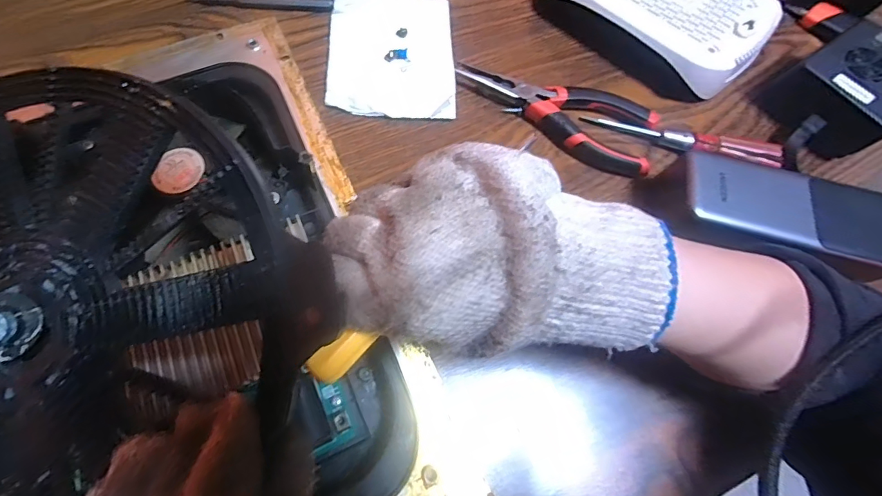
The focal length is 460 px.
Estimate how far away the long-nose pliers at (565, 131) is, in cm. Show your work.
Opposite edges: (456, 64), (649, 127)
Physical size across the line of sight ≈ 15.8 cm
Size in pixels = √((649 − 456)² + (127 − 64)²) = 203 px
Depth = focal length × physical size ÷ size in pixels = 460 × 15.8 ÷ 203 = 35.8 cm
